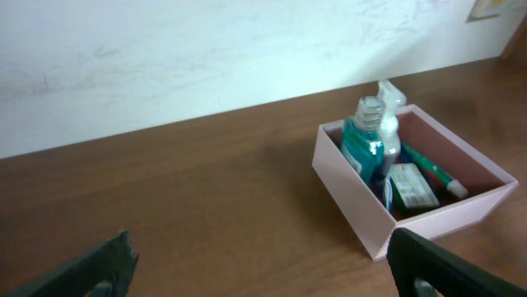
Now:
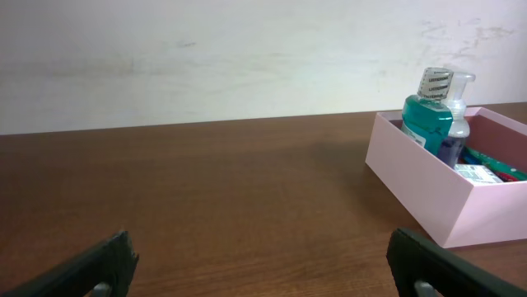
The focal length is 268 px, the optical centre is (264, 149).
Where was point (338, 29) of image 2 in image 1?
[278, 16]
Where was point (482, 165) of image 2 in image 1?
[412, 162]
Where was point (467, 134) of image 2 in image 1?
[397, 150]
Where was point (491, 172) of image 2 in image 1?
[417, 170]
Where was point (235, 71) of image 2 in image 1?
[170, 73]
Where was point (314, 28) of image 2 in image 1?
[252, 18]
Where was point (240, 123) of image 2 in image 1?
[186, 125]
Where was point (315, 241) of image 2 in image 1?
[268, 271]
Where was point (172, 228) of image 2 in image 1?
[132, 281]
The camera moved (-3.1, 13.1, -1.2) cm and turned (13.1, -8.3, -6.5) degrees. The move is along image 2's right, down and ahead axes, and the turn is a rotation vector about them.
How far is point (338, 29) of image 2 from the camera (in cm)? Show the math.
Match in image 1: (278, 16)
Lens distortion: small
With the camera's turn undone = (278, 16) rotated by (-13.1, 8.3, 6.5) degrees = (326, 88)
Shift in y = 88 − 29 = 59 px
Pixels from centre = 88 − 149 = -61 px
Depth = (focal length × move down − pixels from centre × move ahead) / shift = (268 × 13.1 − (-61) × (-1.2)) / 59 = (3510.8 − 73.2) / 59 = 3437.6 / 59 = 58.3 cm
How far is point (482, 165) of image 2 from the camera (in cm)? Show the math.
Match in image 1: (412, 162)
Lens distortion: small
With the camera's turn undone = (412, 162) rotated by (-13.1, 8.3, 6.5) degrees = (470, 252)
Shift in y = 252 − 165 = 87 px
Pixels from centre = 252 − 149 = 103 px
Depth = (focal length × move down − pixels from centre × move ahead) / shift = (268 × 13.1 − 103 × (-1.2)) / 87 = (3510.8 − (-123.6)) / 87 = 3634.4 / 87 = 41.8 cm
